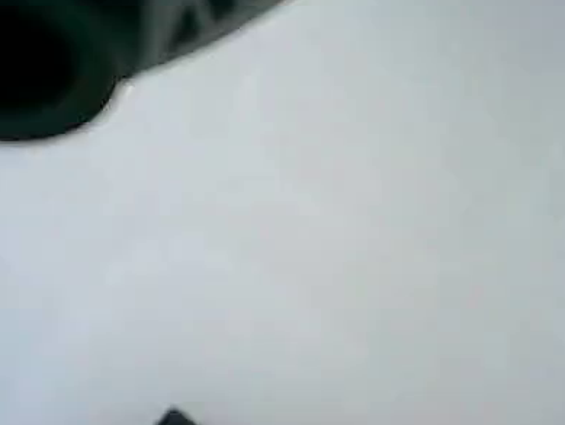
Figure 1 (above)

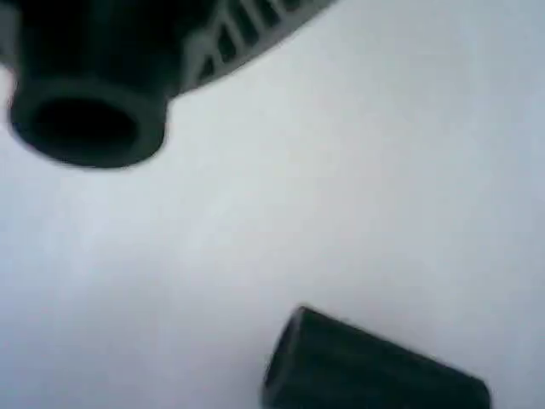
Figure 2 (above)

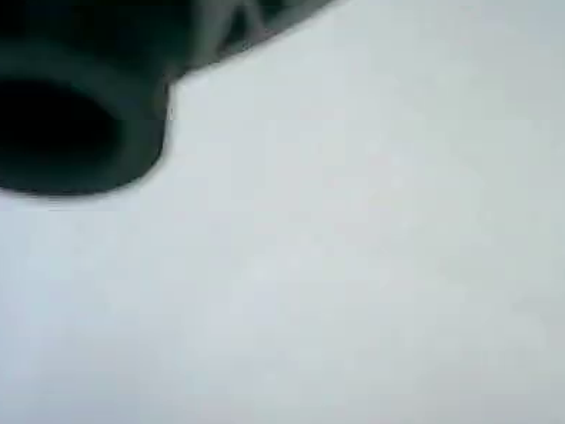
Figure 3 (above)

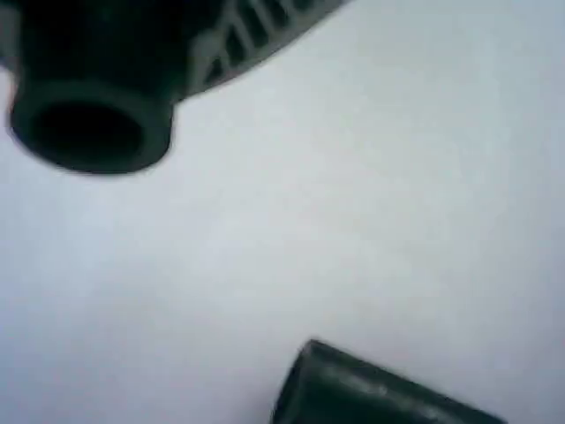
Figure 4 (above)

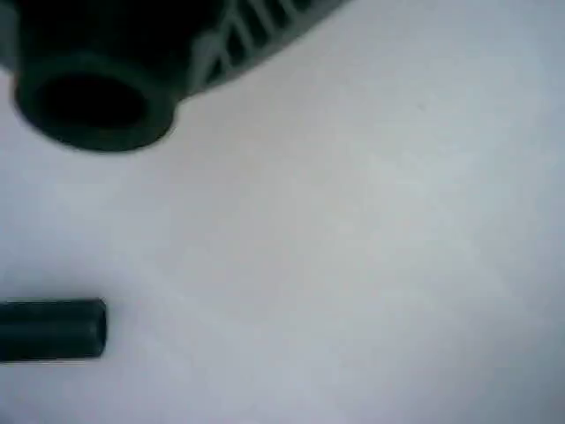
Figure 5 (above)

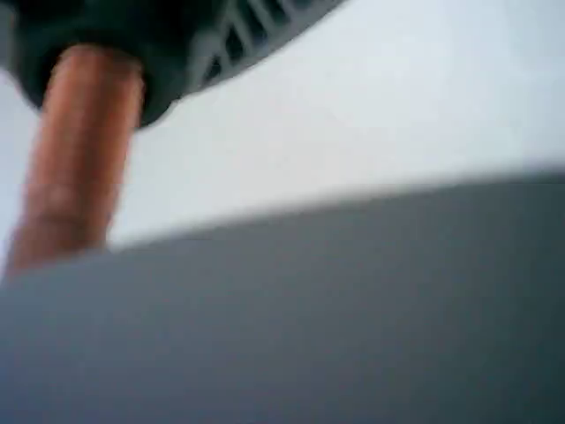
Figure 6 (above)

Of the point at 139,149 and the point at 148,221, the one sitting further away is the point at 139,149.
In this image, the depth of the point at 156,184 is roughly 31.8 centimetres.
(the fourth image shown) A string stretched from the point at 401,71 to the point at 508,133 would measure 5.4 centimetres.
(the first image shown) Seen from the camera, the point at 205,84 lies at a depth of 24.6 centimetres.
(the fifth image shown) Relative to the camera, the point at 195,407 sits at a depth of 19.4 centimetres.
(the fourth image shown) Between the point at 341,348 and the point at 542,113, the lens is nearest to the point at 542,113.
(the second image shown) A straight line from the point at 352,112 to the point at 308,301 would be 10.5 centimetres long.
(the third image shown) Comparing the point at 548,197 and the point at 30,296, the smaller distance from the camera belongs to the point at 548,197.
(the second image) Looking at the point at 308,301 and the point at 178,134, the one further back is the point at 308,301.
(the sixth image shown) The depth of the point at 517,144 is 30.0 centimetres.
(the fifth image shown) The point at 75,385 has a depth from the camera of 18.9 centimetres.
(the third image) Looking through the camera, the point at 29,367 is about 21.7 centimetres away.
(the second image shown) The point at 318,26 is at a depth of 15.9 centimetres.
